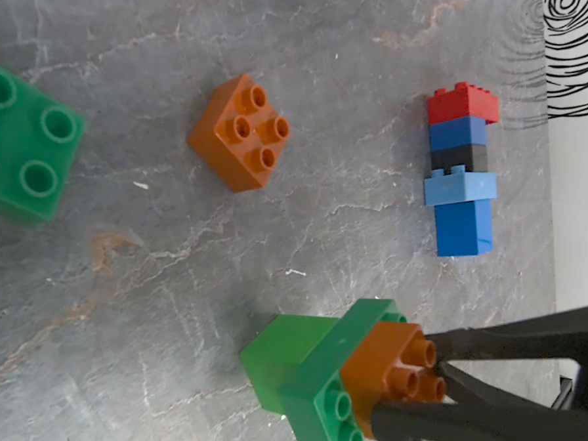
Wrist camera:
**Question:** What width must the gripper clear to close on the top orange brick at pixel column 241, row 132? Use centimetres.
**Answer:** 3.7 cm

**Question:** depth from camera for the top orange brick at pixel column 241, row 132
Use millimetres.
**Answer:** 178 mm

